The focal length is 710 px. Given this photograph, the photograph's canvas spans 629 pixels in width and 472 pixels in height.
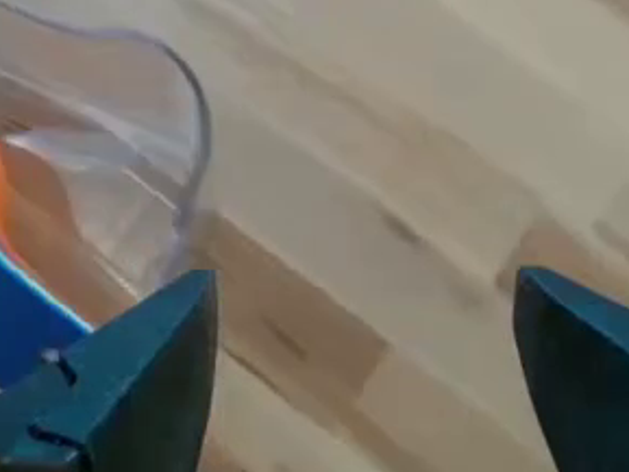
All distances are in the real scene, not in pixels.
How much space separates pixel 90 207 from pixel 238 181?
6.4cm

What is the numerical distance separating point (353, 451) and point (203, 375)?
0.21 meters

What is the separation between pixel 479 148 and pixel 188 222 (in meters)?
0.13

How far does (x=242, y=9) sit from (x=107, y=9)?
61mm

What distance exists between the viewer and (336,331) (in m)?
0.30

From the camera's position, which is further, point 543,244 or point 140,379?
point 543,244

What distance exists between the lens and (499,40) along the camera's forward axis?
0.31m

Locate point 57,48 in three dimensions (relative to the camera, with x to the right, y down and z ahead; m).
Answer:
(-0.115, -0.084, 0.307)

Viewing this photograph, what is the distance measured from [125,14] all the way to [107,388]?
0.904ft

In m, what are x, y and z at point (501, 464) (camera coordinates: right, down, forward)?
(0.075, 0.091, 0.292)

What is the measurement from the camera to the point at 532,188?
30.3cm

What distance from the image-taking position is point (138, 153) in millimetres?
303

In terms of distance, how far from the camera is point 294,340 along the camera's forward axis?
29.6cm

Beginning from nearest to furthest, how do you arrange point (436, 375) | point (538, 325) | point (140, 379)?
point (140, 379), point (538, 325), point (436, 375)

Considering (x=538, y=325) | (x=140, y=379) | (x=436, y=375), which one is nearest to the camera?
(x=140, y=379)

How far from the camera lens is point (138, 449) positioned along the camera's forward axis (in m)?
0.07

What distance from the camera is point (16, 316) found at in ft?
0.75

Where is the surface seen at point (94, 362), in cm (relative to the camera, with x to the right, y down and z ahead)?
(-2.2, 1.3, 7.3)

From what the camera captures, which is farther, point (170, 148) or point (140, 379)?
point (170, 148)

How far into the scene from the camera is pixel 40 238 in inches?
11.77

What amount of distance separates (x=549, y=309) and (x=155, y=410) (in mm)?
52

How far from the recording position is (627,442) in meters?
0.08
